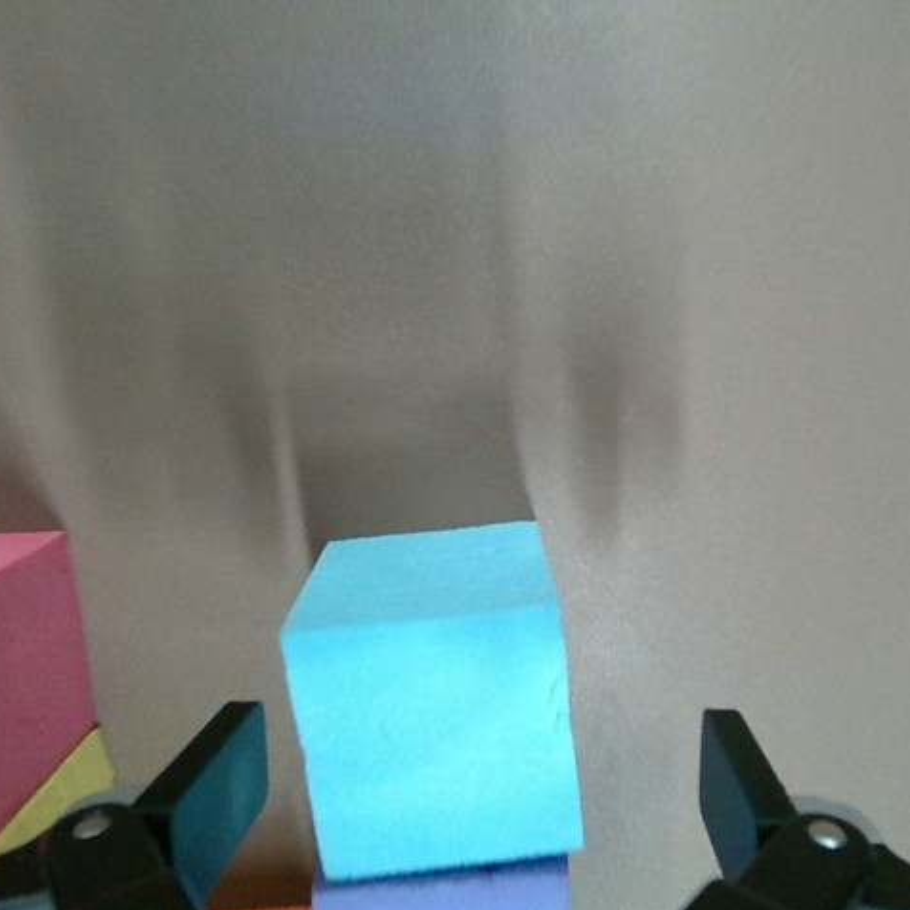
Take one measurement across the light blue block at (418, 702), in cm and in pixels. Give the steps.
Physical size ≈ 5.3 cm
Opposite edges: (294, 718), (569, 683)
Apparent size = sqrt((569 - 294)^2 + (718 - 683)^2) = 277 px
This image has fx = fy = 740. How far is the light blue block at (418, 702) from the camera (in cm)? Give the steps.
Depth = focal length * physical size / apparent size = 740 * 5.3 / 277 = 14.2 cm
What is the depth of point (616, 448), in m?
0.206
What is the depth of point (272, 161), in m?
0.182
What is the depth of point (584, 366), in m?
0.200
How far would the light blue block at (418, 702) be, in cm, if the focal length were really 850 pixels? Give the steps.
Depth = focal length * physical size / apparent size = 850 * 5.3 / 277 = 16.3 cm
